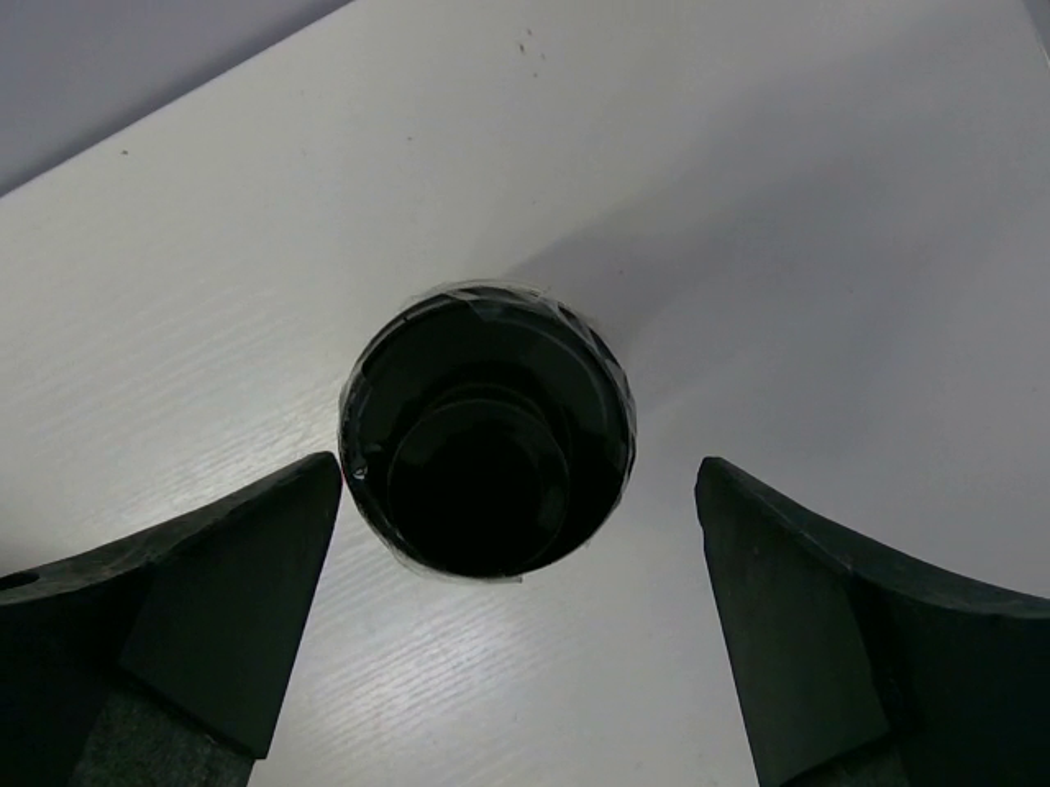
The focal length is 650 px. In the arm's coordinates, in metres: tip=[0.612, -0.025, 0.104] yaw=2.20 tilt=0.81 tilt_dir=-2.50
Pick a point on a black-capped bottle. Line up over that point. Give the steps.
Black-capped bottle: at (488, 430)
Spot straight below the gripper: (515, 469)
Error right in the picture ≈ -0.002 m
Error up in the picture ≈ 0.014 m
Picture right, in the arm's axes = (cos(yaw), sin(yaw)) = (cos(2.20), sin(2.20)) = (-0.589, 0.808)
Picture up, in the arm's axes = (-sin(yaw), cos(yaw)) = (-0.808, -0.589)
Move = error right · picture right + error up · picture up = -0.002 · (-0.589, 0.808) + 0.014 · (-0.808, -0.589) = (-0.010, -0.010) m
New position = tip + move = (0.612, -0.025) + (-0.010, -0.010) = (0.602, -0.035) m
Length of the move = √((-0.010)² + (-0.010)²) = 0.014 m
Lined up already (within 0.02 m)? 0.014 < 0.02, so yes
